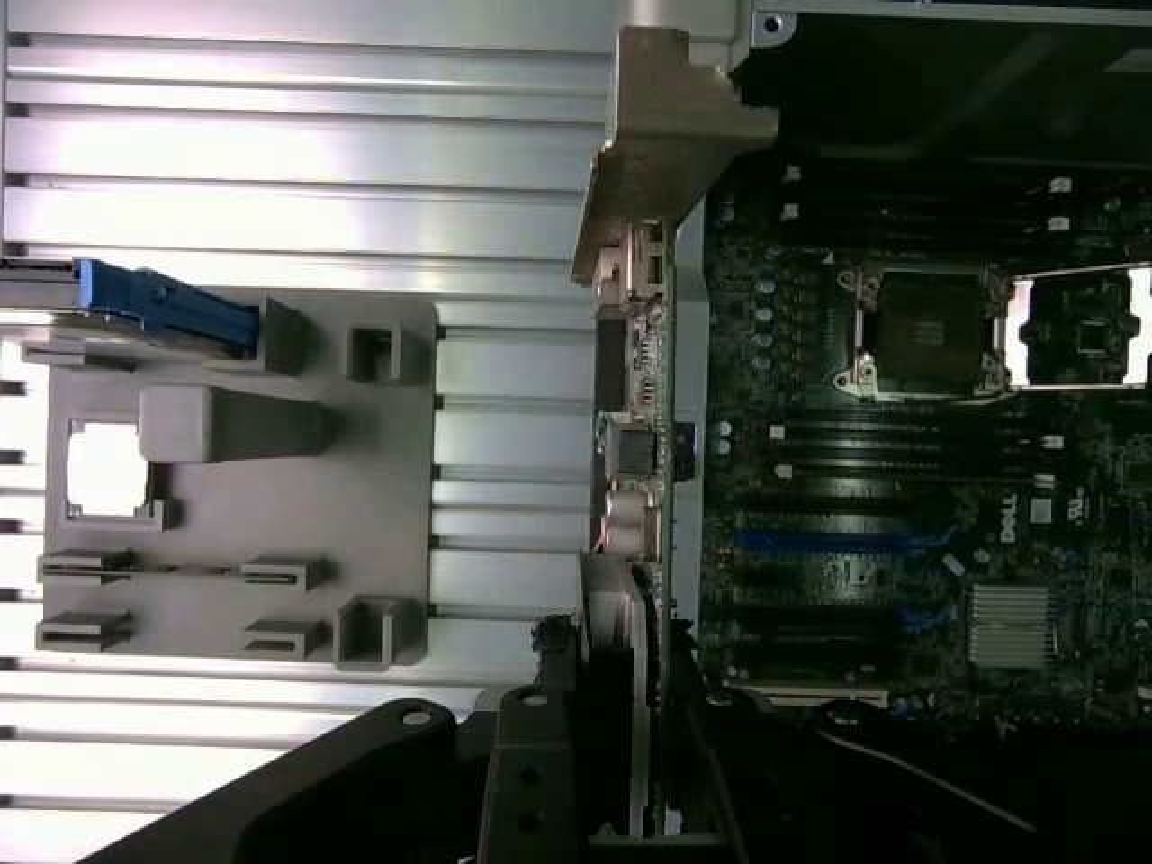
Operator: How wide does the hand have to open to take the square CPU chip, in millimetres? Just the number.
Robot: 61
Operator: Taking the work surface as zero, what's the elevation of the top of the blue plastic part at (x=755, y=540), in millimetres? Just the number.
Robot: 24
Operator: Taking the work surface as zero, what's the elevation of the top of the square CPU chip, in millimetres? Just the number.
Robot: 16
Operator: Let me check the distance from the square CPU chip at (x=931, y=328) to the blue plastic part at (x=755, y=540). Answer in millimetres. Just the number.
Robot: 150
